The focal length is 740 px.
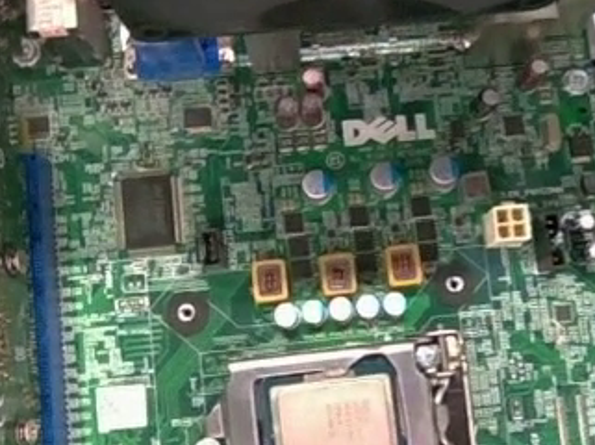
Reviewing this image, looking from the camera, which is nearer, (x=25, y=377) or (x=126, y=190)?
(x=25, y=377)

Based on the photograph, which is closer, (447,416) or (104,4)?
(447,416)

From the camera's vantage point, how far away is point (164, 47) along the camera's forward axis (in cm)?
19.9

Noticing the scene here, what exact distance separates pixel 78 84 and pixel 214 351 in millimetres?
86

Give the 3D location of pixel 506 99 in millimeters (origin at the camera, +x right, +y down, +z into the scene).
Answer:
(62, -36, 213)

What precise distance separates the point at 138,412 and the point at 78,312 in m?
0.032

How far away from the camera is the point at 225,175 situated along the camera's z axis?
212mm

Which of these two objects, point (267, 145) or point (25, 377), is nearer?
point (25, 377)

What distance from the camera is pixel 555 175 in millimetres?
209

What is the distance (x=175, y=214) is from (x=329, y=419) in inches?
2.80

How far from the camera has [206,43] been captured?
214mm

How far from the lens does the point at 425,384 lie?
0.197 metres

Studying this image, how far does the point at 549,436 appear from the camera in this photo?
19.7 centimetres

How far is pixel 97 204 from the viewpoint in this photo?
21.2 cm

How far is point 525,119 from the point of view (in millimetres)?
212

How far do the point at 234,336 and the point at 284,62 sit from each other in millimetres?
78

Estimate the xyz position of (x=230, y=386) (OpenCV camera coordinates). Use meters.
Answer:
(-0.018, 0.045, 0.200)
